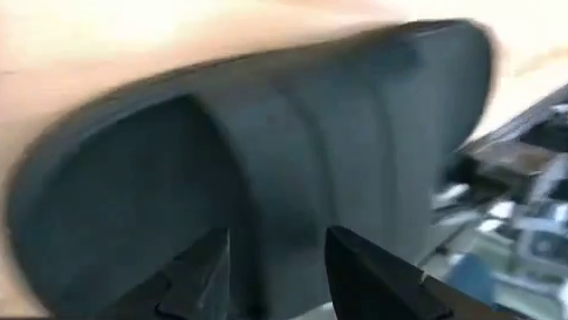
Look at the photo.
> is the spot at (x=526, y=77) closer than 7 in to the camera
no
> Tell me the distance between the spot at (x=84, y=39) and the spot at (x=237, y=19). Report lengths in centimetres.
5.6
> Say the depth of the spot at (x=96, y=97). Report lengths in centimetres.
11.5
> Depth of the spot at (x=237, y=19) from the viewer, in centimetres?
14.4
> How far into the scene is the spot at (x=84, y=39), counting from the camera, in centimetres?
10.9
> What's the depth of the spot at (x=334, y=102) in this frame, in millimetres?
143
